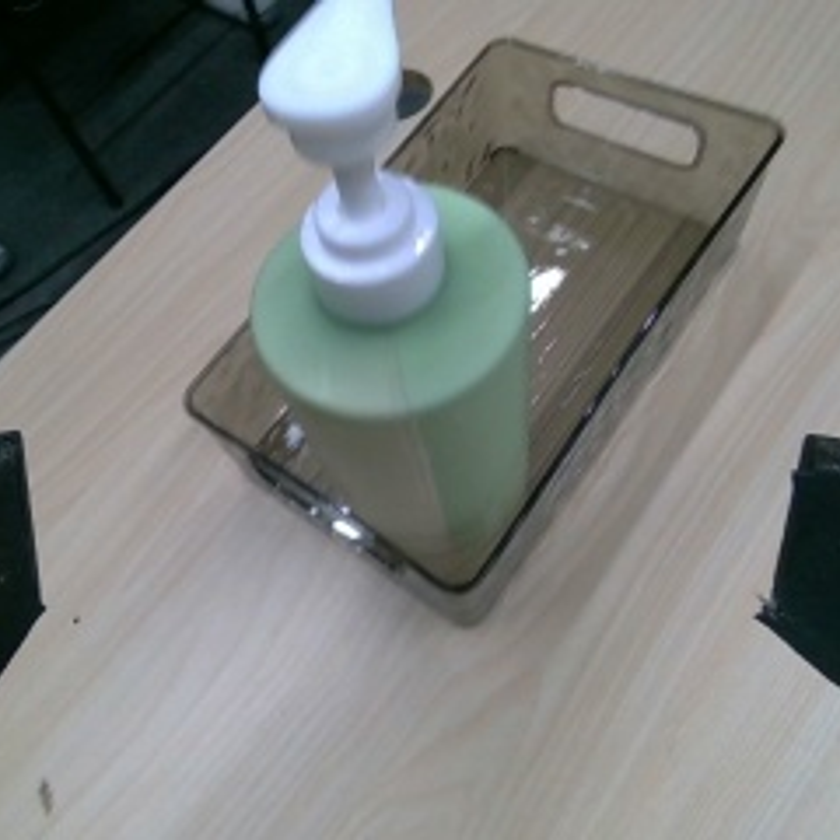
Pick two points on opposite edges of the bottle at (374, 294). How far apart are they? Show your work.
Real size ≈ 7.4 cm
Opposite edges: (253, 294), (526, 294)
Size in pixels = 526 − 253 = 273 px
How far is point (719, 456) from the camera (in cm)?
35.6
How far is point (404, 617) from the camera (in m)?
0.357
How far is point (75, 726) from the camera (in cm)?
36.7
